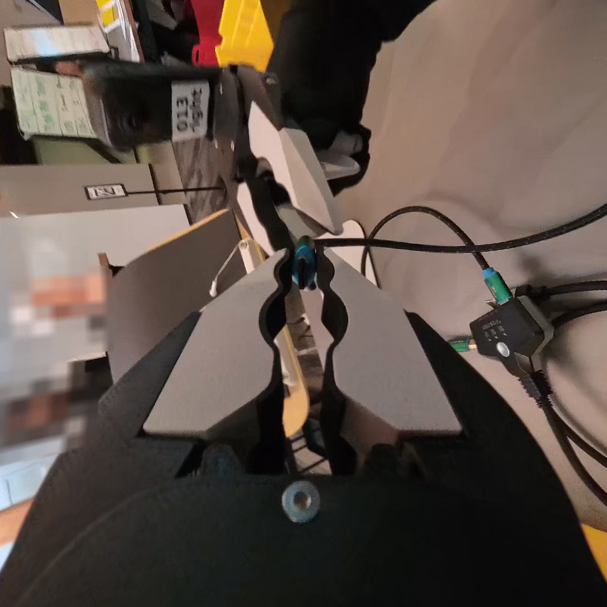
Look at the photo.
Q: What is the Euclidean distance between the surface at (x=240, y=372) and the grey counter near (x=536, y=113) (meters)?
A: 0.332m
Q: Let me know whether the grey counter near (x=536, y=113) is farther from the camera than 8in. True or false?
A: true
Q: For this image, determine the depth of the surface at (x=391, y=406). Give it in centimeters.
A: 6.9cm
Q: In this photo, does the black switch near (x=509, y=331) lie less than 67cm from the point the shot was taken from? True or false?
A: true
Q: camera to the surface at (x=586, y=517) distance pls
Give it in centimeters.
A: 31.2cm
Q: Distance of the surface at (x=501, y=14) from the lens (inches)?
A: 10.1in
